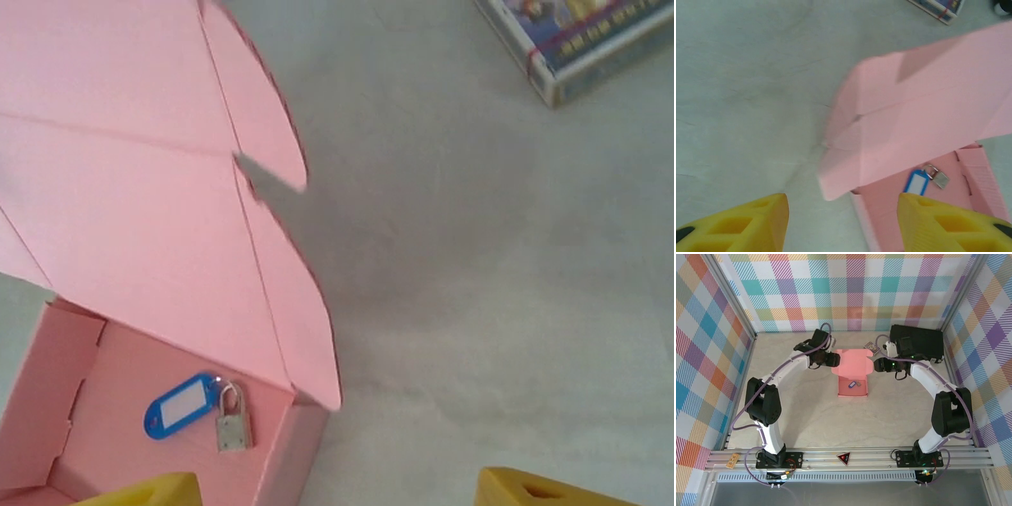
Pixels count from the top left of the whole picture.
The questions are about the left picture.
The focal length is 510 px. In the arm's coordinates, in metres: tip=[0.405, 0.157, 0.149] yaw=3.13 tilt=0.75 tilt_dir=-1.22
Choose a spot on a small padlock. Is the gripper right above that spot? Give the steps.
Small padlock: pixel (229, 424)
Going straight down, the gripper lands at: (433, 458)
Error right in the picture ~ -0.099 m
Error up in the picture ~ 0.015 m
Picture right, in the arm's axes = (cos(yaw), sin(yaw)) = (cos(3.13), sin(3.13)) = (-1.000, 0.012)
Picture up, in the arm's axes = (-sin(yaw), cos(yaw)) = (-0.012, -1.000)
Move = error right * picture right + error up * picture up = -0.099 * (-1.000, 0.012) + 0.015 * (-0.012, -1.000) = (0.099, -0.016) m
Goal = tip + move = (0.405, 0.157) + (0.099, -0.016) = (0.504, 0.141) m
Length of the move = sqrt(0.099**2 + (-0.016)**2) = 0.100 m
Lined up (within 0.02 m)? 0.100 >= 0.02, so no
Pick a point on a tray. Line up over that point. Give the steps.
Tray: pixel (129, 384)
Going straight down, the gripper lands at: (433, 458)
Error right in the picture ~ -0.166 m
Error up in the picture ~ 0.037 m
Picture right, in the arm's axes = (cos(yaw), sin(yaw)) = (cos(3.13), sin(3.13)) = (-1.000, 0.012)
Picture up, in the arm's axes = (-sin(yaw), cos(yaw)) = (-0.012, -1.000)
Move = error right * picture right + error up * picture up = -0.166 * (-1.000, 0.012) + 0.037 * (-0.012, -1.000) = (0.166, -0.039) m
Goal = tip + move = (0.405, 0.157) + (0.166, -0.039) = (0.571, 0.118) m
Length of the move = sqrt(0.166**2 + (-0.039)**2) = 0.171 m
Already lined up (within 0.02 m)? 0.171 >= 0.02, so no
